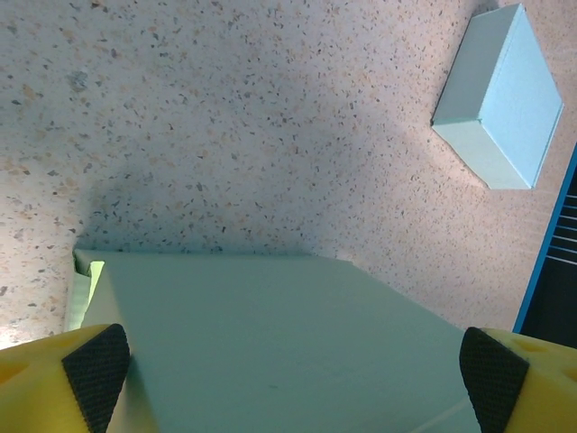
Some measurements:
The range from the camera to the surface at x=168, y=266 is 16.7 cm.
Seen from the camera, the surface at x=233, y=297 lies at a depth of 15.0 cm.
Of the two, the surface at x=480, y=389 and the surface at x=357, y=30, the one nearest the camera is the surface at x=480, y=389.
